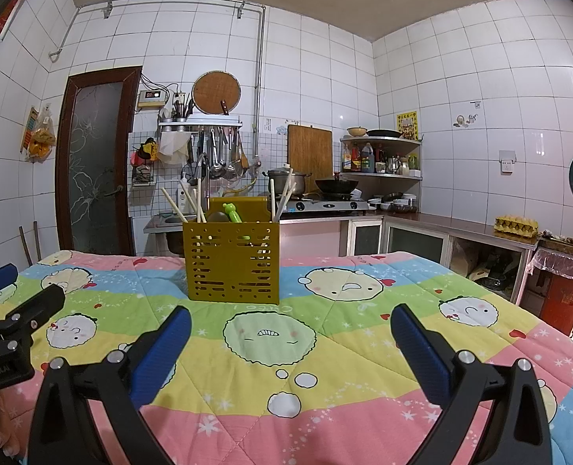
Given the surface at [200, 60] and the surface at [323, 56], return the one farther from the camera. Between the surface at [200, 60] and the surface at [323, 56], the greater distance from the camera belongs to the surface at [323, 56].
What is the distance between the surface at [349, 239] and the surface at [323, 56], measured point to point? The distance from the surface at [349, 239] to the surface at [323, 56] is 177 cm.
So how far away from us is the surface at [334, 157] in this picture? The surface at [334, 157] has a depth from the camera of 209 cm.
